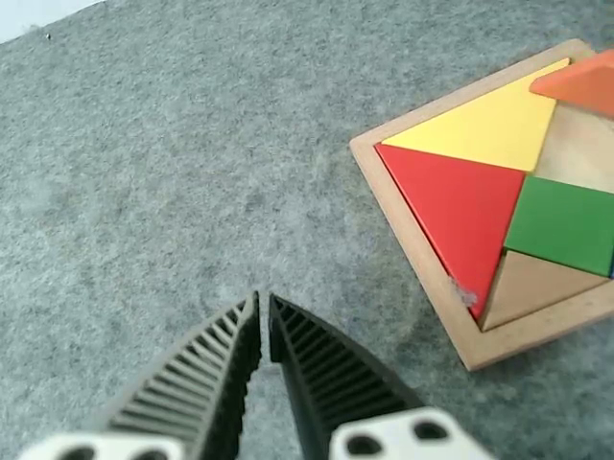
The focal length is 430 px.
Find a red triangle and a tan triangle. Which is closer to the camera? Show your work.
Red triangle: at (461, 200), depth ≈ 18.3 cm
Tan triangle: at (531, 283), depth ≈ 16.0 cm
Compare the depths: 16.0 < 18.3
Closer: tan triangle
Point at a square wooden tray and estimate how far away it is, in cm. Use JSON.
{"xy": [577, 157], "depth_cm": 18.6}
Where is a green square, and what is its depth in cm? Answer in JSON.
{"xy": [561, 224], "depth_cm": 16.6}
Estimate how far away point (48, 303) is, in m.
0.24
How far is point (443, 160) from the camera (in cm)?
19.6
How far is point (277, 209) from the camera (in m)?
0.22
